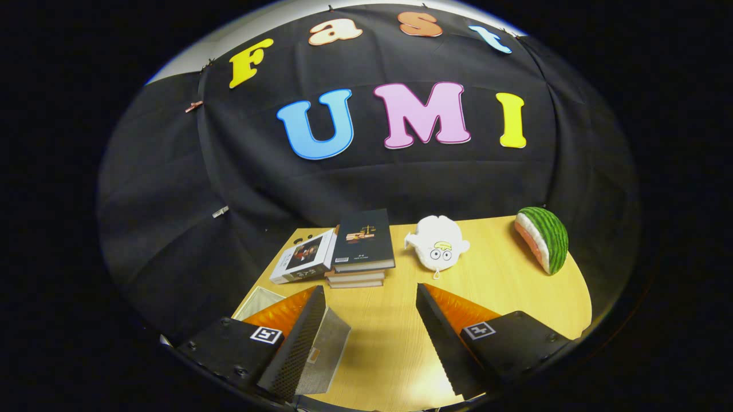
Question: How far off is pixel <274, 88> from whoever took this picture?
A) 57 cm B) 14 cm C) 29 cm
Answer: A

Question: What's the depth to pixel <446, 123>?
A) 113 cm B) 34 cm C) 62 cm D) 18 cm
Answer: C

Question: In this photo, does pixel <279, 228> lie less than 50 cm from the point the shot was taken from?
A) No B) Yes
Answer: A

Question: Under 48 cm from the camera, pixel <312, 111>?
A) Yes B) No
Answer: B

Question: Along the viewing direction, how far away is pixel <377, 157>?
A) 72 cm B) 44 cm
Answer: A

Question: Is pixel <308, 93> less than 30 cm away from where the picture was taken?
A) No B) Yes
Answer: A

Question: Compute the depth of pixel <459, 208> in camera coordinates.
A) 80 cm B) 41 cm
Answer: A

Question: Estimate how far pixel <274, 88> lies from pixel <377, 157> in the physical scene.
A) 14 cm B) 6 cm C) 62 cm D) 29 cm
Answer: C

